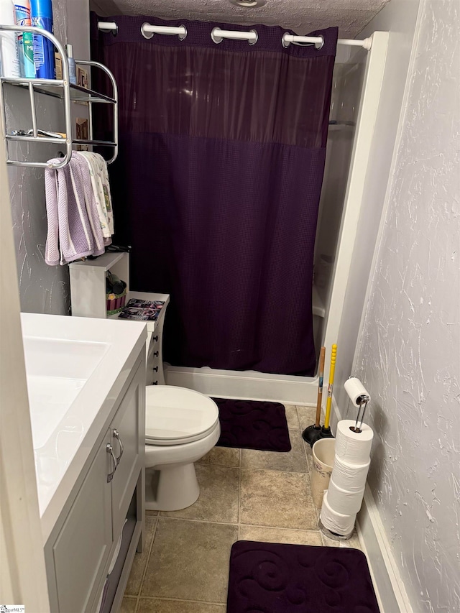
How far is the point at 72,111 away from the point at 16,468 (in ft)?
6.21

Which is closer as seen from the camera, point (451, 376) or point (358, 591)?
point (451, 376)

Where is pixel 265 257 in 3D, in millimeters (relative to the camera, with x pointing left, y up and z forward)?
(-191, 262, 2494)

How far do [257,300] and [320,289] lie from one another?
52cm

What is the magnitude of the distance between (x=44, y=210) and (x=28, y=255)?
210mm

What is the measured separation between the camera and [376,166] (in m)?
2.08

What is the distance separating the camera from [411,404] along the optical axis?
1523 millimetres

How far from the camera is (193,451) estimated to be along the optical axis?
69.4 inches

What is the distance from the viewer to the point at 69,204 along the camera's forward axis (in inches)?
65.7

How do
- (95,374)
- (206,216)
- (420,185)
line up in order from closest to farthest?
1. (95,374)
2. (420,185)
3. (206,216)

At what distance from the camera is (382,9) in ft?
6.77

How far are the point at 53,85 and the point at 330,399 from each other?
5.58 feet

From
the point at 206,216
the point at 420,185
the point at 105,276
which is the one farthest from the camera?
the point at 206,216

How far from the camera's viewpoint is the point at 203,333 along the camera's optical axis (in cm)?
264

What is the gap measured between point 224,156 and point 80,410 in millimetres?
1651

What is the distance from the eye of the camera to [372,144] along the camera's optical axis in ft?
7.13

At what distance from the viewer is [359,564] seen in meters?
1.74

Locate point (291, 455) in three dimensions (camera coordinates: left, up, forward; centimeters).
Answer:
(-31, -75, 232)

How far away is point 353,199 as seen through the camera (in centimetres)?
229

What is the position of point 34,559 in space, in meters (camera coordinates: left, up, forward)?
(0.18, -0.23, 0.43)

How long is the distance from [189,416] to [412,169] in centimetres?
124

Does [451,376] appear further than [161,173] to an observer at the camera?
No

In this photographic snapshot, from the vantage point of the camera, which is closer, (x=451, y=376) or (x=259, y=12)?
(x=451, y=376)
